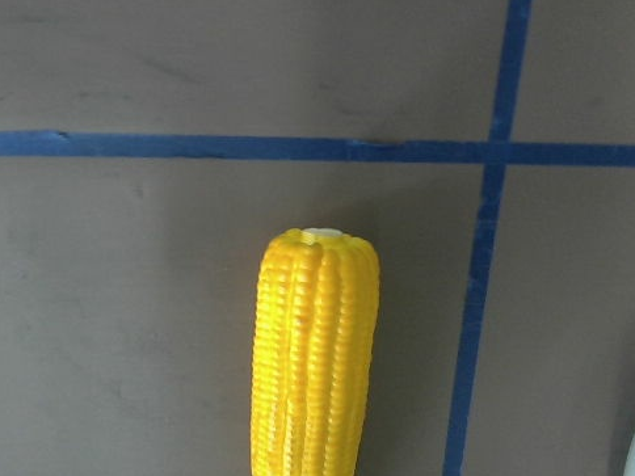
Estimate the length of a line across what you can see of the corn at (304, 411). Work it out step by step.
Physical size ~ 4.8 cm
Edge pixels: (252, 408), (363, 416)
Size in pixels = sqrt((363 - 252)**2 + (416 - 408)**2) = 111 px
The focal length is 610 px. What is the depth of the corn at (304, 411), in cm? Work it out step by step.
Depth = focal length * physical size / size in pixels = 610 * 4.8 / 111 = 26.4 cm
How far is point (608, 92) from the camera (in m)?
0.268
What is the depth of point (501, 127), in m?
0.270
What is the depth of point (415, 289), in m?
0.289
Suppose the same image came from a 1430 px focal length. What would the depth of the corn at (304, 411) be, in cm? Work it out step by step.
Depth = focal length * physical size / size in pixels = 1430 * 4.8 / 111 = 61.8 cm
